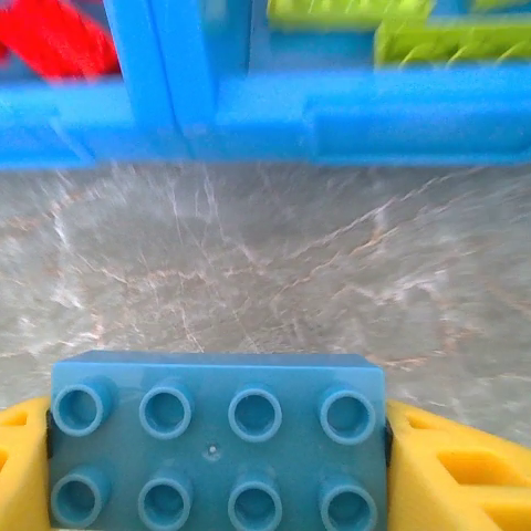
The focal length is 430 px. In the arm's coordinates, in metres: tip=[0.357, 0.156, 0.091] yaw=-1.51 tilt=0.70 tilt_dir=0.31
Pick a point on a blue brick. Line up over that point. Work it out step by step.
Blue brick: at (170, 441)
Spot straight below the gripper: (225, 424)
Gap right in the image ≈ -0.008 m
Gap up in the image ≈ -0.002 m
Image right, in the arm's axes = (cos(yaw), sin(yaw)) = (cos(-1.51), sin(-1.51)) = (0.061, -0.998)
Image up, in the arm's axes = (-sin(yaw), cos(yaw)) = (0.998, 0.061)
Move = gap right × image right + gap up × image up = -0.008 × (0.061, -0.998) + (-0.002) × (0.998, 0.061) = (-0.002, 0.008) m
Goal = tip + move = (0.357, 0.156) + (-0.002, 0.008) = (0.355, 0.164) m
Length of the move = √((-0.002)² + 0.008²) = 0.008 m
Lined up already (within 0.02 m)? 0.008 < 0.02, so yes
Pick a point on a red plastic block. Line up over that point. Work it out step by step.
Red plastic block: at (60, 43)
Spot straight below the gripper: (225, 424)
Gap right in the image ≈ -0.080 m
Gap up in the image ≈ 0.146 m
Image right, in the arm's axes = (cos(yaw), sin(yaw)) = (cos(-1.51), sin(-1.51)) = (0.061, -0.998)
Image up, in the arm's axes = (-sin(yaw), cos(yaw)) = (0.998, 0.061)
Move = gap right × image right + gap up × image up = -0.080 × (0.061, -0.998) + 0.146 × (0.998, 0.061) = (0.141, 0.089) m
Goal = tip + move = (0.357, 0.156) + (0.141, 0.089) = (0.498, 0.245) m
Length of the move = √(0.141² + 0.089²) = 0.167 m
Lined up already (within 0.02 m)? 0.167 ≥ 0.02, so no
